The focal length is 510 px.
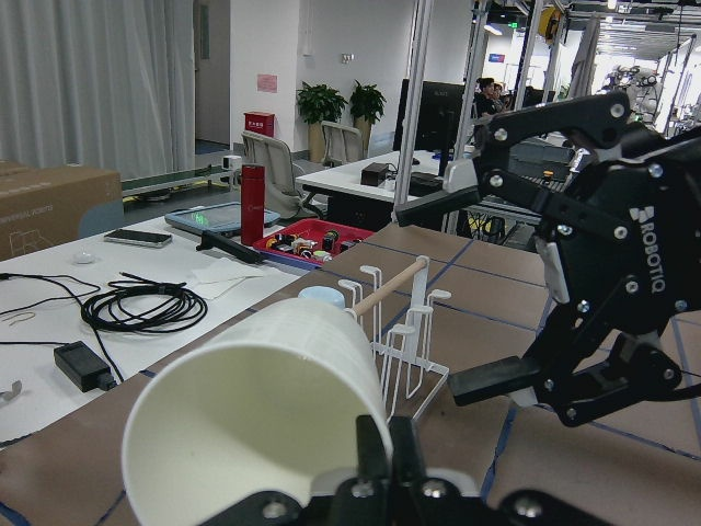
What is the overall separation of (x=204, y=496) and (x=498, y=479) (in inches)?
19.47

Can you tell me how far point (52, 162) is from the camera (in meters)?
3.564

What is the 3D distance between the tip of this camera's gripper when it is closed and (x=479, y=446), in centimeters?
52.1

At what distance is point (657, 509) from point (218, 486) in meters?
0.579

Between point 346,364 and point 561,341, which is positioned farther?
point 561,341

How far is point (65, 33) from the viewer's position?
3.434 m

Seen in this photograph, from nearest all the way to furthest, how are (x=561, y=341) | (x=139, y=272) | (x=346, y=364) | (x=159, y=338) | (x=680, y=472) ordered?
(x=346, y=364)
(x=561, y=341)
(x=680, y=472)
(x=159, y=338)
(x=139, y=272)

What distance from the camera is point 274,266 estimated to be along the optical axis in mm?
1291

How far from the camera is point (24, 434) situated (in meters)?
0.676

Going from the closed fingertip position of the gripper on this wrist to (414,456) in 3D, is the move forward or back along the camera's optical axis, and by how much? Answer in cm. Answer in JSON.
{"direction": "back", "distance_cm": 2.9}

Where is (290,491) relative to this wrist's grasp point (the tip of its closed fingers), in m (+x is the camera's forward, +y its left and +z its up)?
(0.028, 0.036, -0.026)

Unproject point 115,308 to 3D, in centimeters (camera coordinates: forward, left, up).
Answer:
(100.9, 47.2, -8.6)

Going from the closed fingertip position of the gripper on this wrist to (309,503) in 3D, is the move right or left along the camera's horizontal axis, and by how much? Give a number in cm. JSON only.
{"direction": "left", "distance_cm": 2.3}

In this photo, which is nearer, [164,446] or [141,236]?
[164,446]

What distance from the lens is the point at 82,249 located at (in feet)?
4.229

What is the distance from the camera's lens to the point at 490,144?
207 millimetres

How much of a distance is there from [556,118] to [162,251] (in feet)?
4.116

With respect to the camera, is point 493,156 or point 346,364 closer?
point 346,364

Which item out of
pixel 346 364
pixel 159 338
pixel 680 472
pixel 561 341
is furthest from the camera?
pixel 159 338

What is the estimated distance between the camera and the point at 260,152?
261.4cm

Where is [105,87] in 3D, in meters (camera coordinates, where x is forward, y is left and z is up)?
(3.772, 1.840, 1.324)

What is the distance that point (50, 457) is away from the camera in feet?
1.792

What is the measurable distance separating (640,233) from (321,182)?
82.89 inches

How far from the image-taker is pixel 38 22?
3267 mm

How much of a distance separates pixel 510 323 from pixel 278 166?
5.973 ft

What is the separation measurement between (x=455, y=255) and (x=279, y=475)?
1134 mm

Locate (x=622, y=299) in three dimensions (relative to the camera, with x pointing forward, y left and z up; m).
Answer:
(0.221, -0.117, -0.015)
